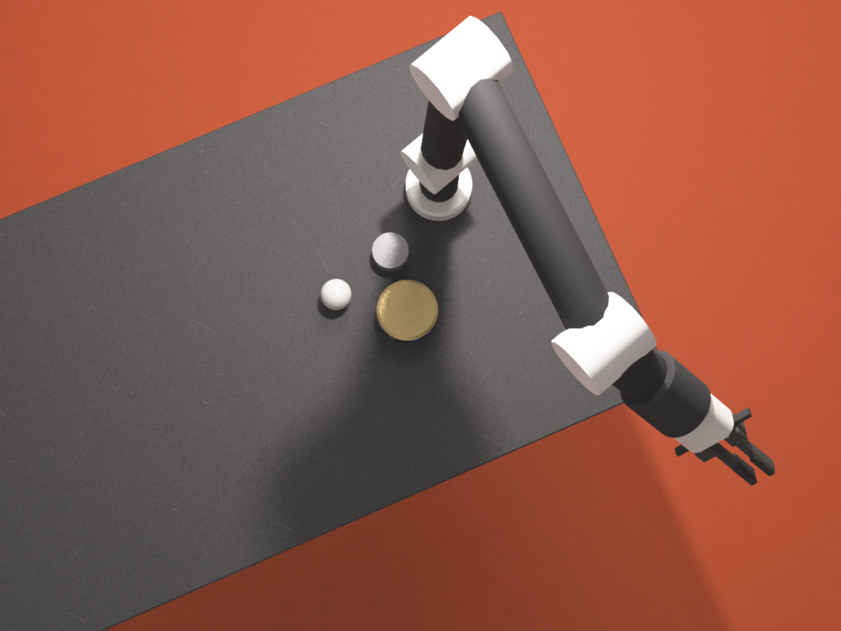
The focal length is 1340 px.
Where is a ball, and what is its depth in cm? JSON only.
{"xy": [336, 294], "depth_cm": 183.8}
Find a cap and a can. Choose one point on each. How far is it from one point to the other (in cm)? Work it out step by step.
Cap: at (390, 252), depth: about 186.3 cm
Can: at (407, 311), depth: about 184.2 cm
Gap across the image: about 8.6 cm
Depth gap = 186.3 - 184.2 = 2.1 cm
Total distance = sqrt(gap across the image^2 + depth gap^2) = sqrt(8.6^2 + 2.1^2) = 8.9 cm
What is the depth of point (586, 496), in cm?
265.6
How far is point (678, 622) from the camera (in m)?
2.620
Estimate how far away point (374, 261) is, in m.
1.883
